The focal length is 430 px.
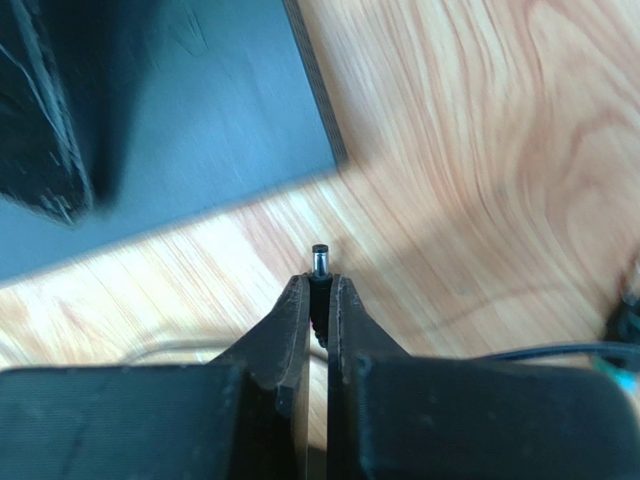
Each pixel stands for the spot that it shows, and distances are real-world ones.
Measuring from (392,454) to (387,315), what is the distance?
124 mm

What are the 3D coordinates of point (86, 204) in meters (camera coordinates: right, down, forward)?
(-0.070, -0.011, 0.128)

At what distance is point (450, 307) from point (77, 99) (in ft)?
0.45

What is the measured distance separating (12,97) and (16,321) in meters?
0.12

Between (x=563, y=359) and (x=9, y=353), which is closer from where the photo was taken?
(x=563, y=359)

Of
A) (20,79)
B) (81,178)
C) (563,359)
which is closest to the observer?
(20,79)

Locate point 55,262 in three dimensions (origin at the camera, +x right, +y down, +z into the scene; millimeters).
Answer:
(-90, 8, 144)

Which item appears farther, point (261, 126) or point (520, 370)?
point (261, 126)

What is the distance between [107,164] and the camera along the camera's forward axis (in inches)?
5.18

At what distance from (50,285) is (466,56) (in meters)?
0.18

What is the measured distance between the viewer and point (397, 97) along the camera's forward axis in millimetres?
135

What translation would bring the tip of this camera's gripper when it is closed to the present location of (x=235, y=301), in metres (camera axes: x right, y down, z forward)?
(-0.031, 0.006, 0.013)

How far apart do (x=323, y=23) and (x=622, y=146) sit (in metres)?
0.10

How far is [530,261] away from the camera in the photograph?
0.455ft

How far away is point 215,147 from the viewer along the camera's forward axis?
124mm

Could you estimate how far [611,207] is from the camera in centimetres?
13.0

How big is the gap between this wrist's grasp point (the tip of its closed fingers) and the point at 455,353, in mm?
54

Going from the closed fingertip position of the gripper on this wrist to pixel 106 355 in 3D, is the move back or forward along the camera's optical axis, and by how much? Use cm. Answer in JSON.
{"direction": "forward", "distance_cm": 3.1}

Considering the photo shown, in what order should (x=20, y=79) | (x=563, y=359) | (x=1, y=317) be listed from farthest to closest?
(x=1, y=317) > (x=563, y=359) > (x=20, y=79)

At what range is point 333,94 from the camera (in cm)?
13.8

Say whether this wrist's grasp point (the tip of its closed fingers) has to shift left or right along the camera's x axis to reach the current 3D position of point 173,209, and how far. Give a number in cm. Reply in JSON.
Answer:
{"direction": "left", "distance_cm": 4.4}

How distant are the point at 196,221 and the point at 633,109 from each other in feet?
0.47

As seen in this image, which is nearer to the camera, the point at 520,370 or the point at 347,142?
the point at 520,370

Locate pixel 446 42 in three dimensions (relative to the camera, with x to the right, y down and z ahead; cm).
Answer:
(3.8, -5.9, 12.8)

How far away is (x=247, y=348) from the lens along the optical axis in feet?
0.28

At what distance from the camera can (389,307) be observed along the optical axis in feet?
0.50

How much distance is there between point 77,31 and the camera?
0.12m
